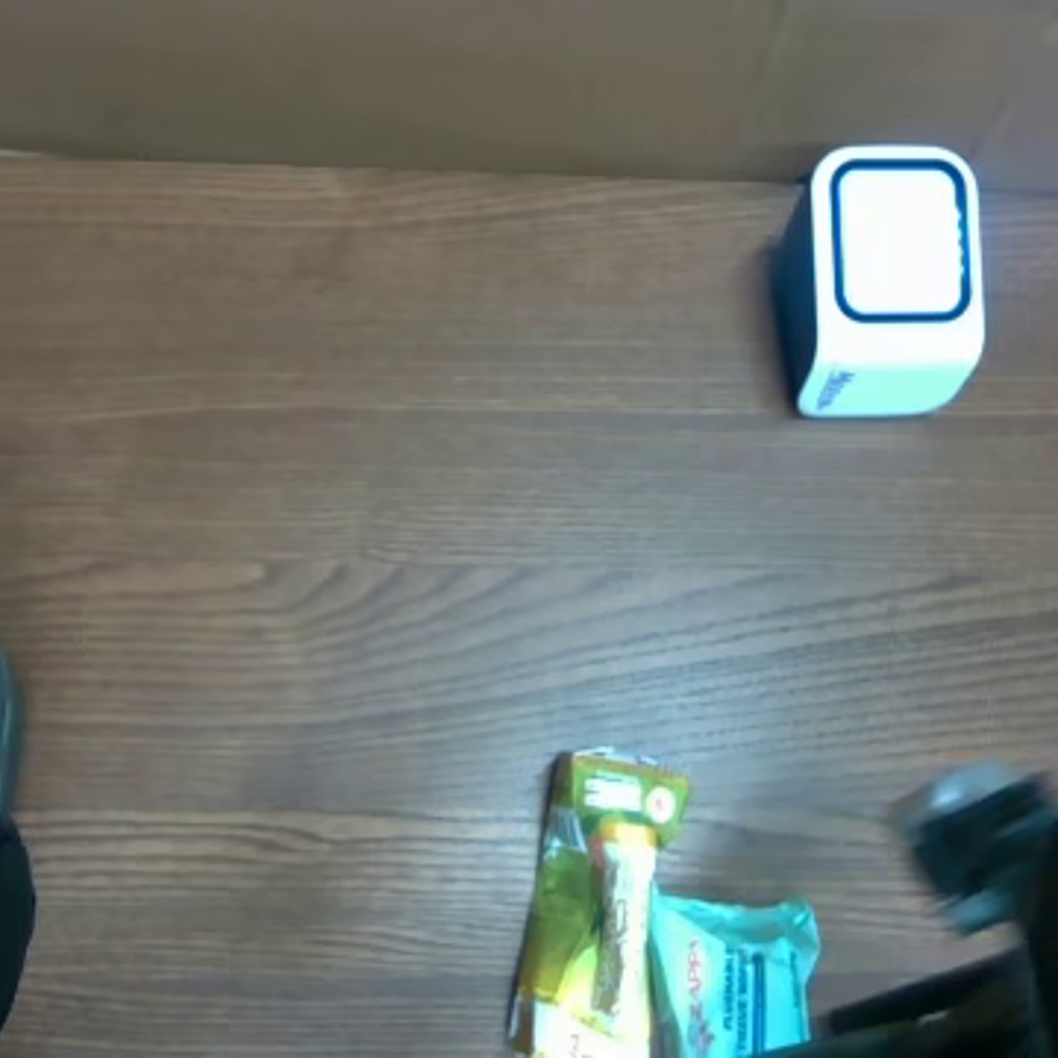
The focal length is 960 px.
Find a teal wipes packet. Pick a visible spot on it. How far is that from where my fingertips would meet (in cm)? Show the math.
Where the fingertips would meet: at (508, 870), depth ≈ 9.5 cm
Teal wipes packet: at (730, 953), depth ≈ 40.8 cm
Ahead = object depth − fingertip depth = 40.8 − 9.5 = 31.3 cm
Right of the fingertips ≈ 9.2 cm
Down from the fingertips ≈ 14.7 cm
Total distance = √(ahead² + right² + down²) = √(31.3² + 9.2² + 14.7²) = 35.8 cm
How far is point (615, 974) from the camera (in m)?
0.396
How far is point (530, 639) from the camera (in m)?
0.481
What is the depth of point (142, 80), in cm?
54.0
